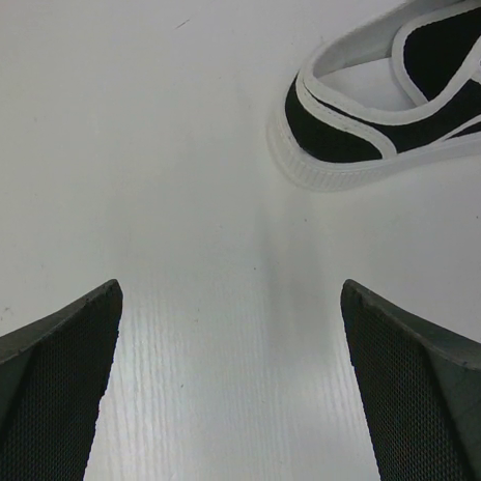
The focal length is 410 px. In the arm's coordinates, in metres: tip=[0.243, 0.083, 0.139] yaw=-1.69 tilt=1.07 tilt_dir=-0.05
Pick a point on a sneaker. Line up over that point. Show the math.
Sneaker: at (458, 74)
Going straight down, the gripper lands at: (255, 301)
Error right in the image: about 0.112 m
Error up in the image: about 0.110 m
Image right, in the arm's axes = (cos(yaw), sin(yaw)) = (cos(-1.69), sin(-1.69)) = (-0.119, -0.993)
Image up, in the arm's axes = (-sin(yaw), cos(yaw)) = (0.993, -0.119)
Move = error right * image right + error up * image up = 0.112 * (-0.119, -0.993) + 0.110 * (0.993, -0.119) = (0.096, -0.124) m
New position = tip + move = (0.243, 0.083) + (0.096, -0.124) = (0.339, -0.041) m
Length of the move = sqrt(0.096^2 + (-0.124)^2) = 0.157 m
Lined up before the move (within 0.02 m)? 0.157 >= 0.02, so no
